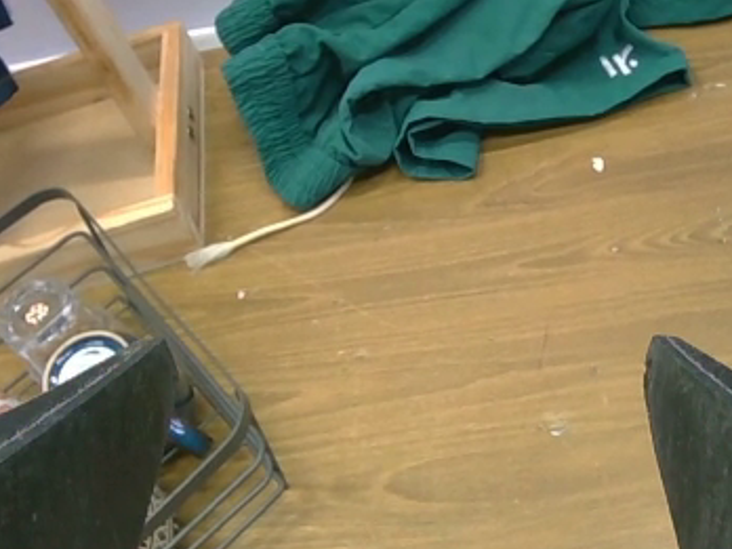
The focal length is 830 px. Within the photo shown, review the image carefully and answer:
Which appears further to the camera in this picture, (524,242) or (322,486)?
(524,242)

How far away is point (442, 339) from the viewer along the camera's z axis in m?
0.520

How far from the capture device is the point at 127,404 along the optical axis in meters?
0.132

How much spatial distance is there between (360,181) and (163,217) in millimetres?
145

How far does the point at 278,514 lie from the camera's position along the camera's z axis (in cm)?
48.4

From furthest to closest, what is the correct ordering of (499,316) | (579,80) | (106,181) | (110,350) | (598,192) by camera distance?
(106,181) > (579,80) > (598,192) > (499,316) > (110,350)

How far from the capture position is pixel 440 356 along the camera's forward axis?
514mm

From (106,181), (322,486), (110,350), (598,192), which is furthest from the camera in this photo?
(106,181)

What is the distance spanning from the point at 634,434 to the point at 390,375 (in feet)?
0.498

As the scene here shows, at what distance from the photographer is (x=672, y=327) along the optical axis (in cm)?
47.7

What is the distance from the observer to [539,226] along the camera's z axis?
1.810 feet

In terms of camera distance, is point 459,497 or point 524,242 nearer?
point 459,497

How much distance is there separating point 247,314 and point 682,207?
302 mm

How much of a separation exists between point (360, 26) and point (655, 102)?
0.227 meters

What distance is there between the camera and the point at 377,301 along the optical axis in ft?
1.815

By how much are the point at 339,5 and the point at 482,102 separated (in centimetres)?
13.8

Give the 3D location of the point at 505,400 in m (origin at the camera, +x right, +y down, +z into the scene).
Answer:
(0.083, 0.074, 0.483)

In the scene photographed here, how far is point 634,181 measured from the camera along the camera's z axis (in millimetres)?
550

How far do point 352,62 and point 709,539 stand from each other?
1.749 ft

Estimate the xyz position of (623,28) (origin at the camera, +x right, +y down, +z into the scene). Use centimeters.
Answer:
(19.5, -18.7, 60.6)

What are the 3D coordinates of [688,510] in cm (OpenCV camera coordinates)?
(4.8, 3.5, 12.0)

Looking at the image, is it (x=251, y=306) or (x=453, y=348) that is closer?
(x=453, y=348)

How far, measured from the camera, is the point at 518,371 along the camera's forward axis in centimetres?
49.2
